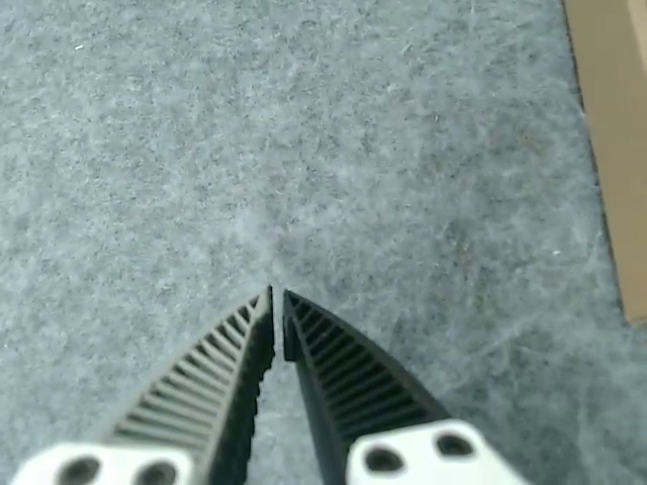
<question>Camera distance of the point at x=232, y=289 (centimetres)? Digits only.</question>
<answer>18.0</answer>
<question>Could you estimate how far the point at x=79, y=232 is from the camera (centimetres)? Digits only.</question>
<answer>19.6</answer>
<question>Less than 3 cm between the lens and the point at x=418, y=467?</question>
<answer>no</answer>
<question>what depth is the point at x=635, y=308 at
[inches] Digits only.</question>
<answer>5.9</answer>
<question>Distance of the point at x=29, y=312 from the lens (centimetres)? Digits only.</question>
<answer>18.8</answer>
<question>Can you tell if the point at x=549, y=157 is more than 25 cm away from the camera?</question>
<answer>no</answer>
